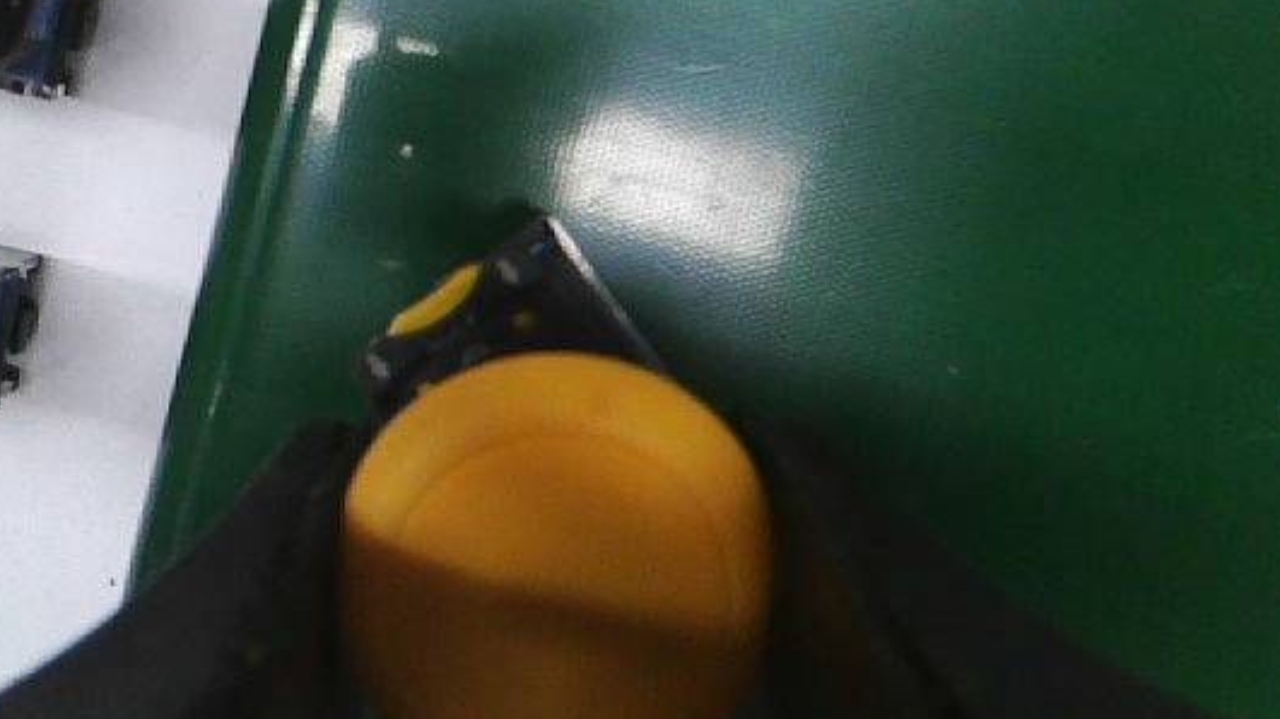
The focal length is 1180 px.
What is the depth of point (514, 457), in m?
0.100
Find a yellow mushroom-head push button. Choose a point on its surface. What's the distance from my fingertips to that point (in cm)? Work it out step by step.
Where the fingertips would meet: pixel (540, 571), depth ≈ 11.6 cm
Yellow mushroom-head push button: pixel (560, 546), depth ≈ 9.8 cm
Ahead = object depth - fingertip depth = 9.8 - 11.6 = -1.8 cm
Right of the fingertips ≈ 0.2 cm
Down from the fingertips ≈ -0.7 cm
Total distance = sqrt(ahead^2 + right^2 + down^2) = sqrt((-1.8)^2 + 0.2^2 + (-0.7)^2) = 1.9 cm
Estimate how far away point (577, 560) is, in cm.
9.8
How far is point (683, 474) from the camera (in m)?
0.100
